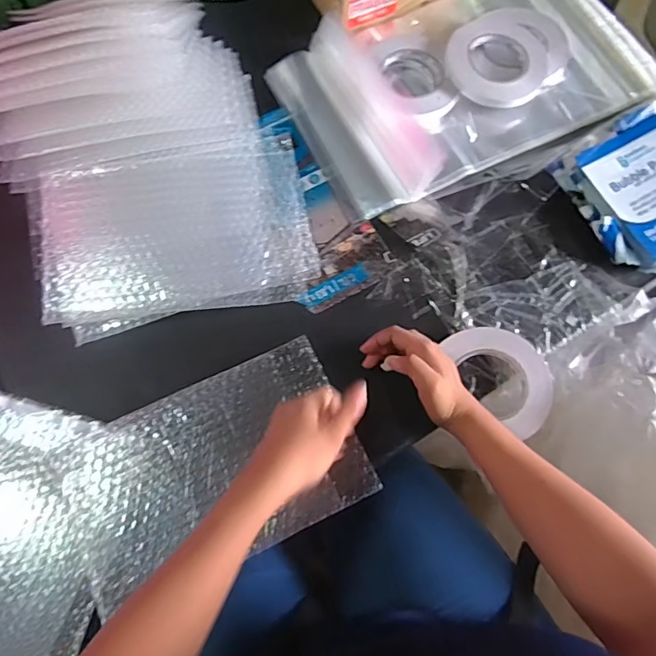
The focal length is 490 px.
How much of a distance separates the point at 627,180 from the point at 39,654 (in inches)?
31.96

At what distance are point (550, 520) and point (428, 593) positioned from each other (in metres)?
0.174

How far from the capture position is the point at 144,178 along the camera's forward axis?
571 mm

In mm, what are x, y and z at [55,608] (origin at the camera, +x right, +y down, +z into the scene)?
(-264, 271, 452)

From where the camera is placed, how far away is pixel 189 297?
55.3 cm

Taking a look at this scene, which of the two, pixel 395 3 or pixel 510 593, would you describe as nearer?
pixel 510 593

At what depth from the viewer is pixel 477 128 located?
0.659m

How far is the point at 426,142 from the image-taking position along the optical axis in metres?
0.601

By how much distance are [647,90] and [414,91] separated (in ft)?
0.972

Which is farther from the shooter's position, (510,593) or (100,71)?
(100,71)

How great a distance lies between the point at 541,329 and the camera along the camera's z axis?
579 mm

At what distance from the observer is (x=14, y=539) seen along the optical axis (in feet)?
1.536

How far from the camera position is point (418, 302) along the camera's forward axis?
58.6cm

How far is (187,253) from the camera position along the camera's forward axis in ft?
1.832

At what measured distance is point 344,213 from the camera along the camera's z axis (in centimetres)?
62.1

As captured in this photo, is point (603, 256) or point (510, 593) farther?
point (603, 256)

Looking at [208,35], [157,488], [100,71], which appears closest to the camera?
[157,488]

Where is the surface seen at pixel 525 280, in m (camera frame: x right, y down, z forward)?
(0.232, -0.056, 0.601)

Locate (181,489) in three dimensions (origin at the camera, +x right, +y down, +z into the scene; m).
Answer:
(-0.151, 0.166, 0.493)

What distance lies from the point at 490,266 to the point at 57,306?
0.504 m

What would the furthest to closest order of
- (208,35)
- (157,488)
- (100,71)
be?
(208,35), (100,71), (157,488)

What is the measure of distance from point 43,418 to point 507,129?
2.168 feet

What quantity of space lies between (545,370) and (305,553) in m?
0.357
